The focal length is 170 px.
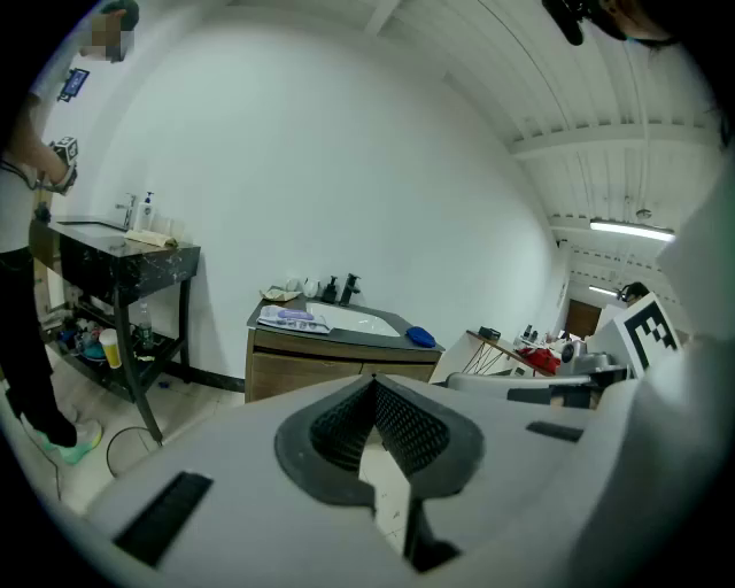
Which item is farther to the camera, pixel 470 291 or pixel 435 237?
pixel 470 291

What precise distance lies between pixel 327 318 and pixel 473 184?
148.9cm

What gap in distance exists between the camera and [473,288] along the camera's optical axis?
1.415m

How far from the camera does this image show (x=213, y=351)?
30.10 inches

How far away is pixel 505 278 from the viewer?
5.271ft

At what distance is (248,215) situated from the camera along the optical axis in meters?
0.699

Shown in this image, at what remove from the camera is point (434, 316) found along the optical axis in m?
1.309

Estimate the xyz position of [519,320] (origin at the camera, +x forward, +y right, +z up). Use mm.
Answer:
(2040, 2184, -418)

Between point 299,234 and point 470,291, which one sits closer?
point 299,234

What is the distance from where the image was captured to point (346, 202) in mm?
863

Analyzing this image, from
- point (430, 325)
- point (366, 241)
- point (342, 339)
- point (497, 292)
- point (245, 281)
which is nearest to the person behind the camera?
point (342, 339)

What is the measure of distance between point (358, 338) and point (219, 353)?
86.0cm

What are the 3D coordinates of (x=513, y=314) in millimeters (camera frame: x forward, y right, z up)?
(1890, 1906, -288)

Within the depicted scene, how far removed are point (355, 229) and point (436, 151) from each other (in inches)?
33.43

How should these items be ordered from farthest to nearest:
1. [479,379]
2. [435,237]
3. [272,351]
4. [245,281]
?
[435,237] → [245,281] → [272,351] → [479,379]

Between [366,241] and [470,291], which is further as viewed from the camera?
[470,291]

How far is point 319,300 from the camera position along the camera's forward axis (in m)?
0.895

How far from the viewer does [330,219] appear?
2.805ft

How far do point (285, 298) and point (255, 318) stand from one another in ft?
0.733

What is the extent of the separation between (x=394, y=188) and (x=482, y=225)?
895 millimetres

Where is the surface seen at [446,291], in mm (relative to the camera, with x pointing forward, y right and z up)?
(1285, 599, 9)

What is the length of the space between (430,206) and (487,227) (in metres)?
0.693

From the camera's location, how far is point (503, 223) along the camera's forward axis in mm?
1397
